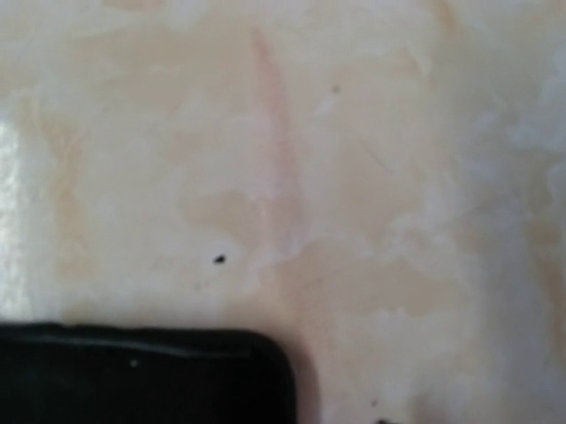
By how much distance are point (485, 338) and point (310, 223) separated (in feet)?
0.201

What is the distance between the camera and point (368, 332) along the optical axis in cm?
12.0

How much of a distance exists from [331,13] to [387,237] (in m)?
0.072

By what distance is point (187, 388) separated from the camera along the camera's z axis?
11.2 cm

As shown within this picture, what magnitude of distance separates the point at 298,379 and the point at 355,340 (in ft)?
0.061

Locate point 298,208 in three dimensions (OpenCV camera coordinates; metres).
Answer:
(0.005, -0.001, 0.124)

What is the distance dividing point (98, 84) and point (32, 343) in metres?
0.077

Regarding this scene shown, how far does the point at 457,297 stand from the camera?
0.123 m

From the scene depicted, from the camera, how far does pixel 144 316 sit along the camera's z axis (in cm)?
11.7

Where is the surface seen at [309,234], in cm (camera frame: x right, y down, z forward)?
(0.9, 0.6, 12.3)

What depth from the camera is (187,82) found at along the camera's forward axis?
0.128m

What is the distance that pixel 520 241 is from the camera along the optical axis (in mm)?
127

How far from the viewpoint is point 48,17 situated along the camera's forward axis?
5.07 inches

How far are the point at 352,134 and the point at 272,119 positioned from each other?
23mm

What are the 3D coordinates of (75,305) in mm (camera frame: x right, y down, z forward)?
(-56, 25, 116)

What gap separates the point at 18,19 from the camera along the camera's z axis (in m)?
0.128

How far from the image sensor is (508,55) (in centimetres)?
13.7

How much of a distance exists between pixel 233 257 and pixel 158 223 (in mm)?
22
